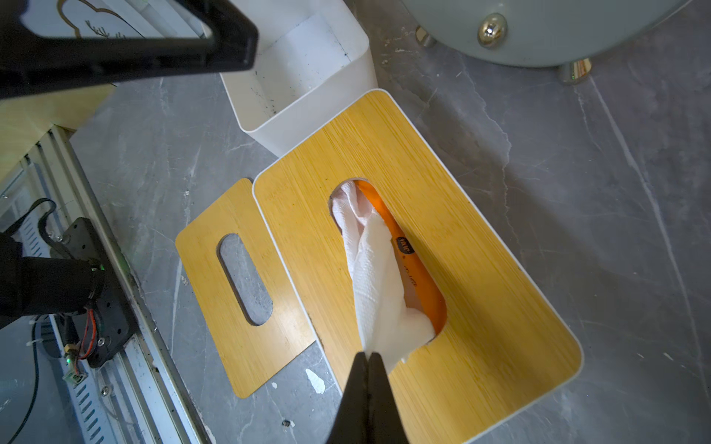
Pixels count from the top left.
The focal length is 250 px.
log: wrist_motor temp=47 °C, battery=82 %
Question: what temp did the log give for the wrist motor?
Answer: the log gave 47 °C for the wrist motor.

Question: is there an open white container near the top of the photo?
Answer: yes, there's an open white container near the top.

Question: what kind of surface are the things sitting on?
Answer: they're on a grey surface with pale, marble-like veins.

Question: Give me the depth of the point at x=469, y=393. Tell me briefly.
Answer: That's 13.9 cm.

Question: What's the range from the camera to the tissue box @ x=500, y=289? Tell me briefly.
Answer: That's 14.5 cm.

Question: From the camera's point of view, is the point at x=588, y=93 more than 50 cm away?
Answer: No.

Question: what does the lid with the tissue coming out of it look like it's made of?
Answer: wood, maybe bamboo

